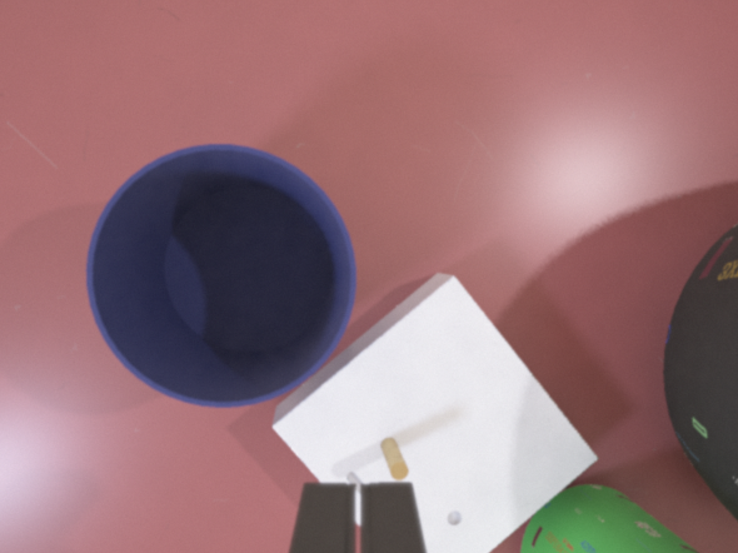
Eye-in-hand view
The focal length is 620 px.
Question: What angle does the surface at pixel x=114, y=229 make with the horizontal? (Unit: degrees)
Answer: 88°

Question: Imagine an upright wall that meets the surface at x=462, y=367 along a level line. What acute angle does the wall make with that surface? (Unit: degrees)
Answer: 90°

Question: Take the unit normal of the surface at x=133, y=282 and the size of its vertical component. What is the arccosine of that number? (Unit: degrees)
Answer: 88°

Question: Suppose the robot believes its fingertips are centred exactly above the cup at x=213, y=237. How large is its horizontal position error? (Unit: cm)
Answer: 6 centimeters

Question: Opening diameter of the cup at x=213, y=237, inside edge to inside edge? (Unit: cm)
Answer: 8 centimeters

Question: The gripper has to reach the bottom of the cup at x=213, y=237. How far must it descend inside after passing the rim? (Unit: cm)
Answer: 8 centimeters

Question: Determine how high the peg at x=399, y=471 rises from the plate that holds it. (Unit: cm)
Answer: 3 centimeters

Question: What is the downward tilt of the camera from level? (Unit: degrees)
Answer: 84°

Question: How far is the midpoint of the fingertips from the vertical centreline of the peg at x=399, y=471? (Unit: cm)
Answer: 3 centimeters

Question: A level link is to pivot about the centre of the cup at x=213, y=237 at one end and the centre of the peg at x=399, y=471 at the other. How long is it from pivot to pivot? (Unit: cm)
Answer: 9 centimeters

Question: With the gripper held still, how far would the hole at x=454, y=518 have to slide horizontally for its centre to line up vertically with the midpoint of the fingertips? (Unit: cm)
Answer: 8 centimeters

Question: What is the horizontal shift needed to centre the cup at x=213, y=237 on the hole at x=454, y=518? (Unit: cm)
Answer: 14 centimeters

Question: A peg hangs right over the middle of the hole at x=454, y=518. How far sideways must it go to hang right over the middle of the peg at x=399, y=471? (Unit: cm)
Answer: 4 centimeters

